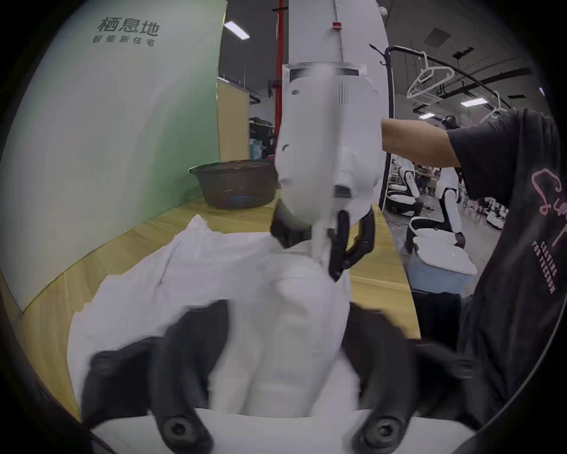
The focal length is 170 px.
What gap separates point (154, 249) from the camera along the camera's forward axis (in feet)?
1.121

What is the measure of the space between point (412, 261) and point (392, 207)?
6.096 feet

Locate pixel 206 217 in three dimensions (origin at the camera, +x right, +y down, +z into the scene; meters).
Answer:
(-0.257, -0.036, 0.521)

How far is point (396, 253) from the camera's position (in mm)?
326

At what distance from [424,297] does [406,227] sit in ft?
7.621

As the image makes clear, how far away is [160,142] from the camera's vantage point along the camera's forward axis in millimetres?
483

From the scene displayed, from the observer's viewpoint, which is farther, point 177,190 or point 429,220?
point 429,220

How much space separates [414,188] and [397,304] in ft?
10.194

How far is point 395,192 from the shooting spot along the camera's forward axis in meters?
2.685

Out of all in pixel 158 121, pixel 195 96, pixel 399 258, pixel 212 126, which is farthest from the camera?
pixel 212 126

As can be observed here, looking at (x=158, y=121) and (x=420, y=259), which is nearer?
(x=158, y=121)

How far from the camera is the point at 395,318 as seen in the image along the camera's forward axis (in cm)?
18.1

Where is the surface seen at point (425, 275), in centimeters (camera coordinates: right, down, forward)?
(104.4, 34.8, 92.7)

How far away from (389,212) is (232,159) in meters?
2.731

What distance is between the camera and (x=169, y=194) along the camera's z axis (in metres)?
0.582

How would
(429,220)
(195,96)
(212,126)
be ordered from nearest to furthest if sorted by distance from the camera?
(195,96) < (212,126) < (429,220)

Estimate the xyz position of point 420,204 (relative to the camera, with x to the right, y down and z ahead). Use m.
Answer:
(2.335, -0.399, 2.258)

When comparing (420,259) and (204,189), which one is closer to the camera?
(204,189)

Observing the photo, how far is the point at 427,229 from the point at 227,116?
6.555 feet

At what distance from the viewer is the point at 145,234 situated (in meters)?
0.407

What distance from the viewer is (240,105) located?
918mm

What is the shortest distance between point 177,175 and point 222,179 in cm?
28.4

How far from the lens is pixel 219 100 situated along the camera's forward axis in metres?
0.715
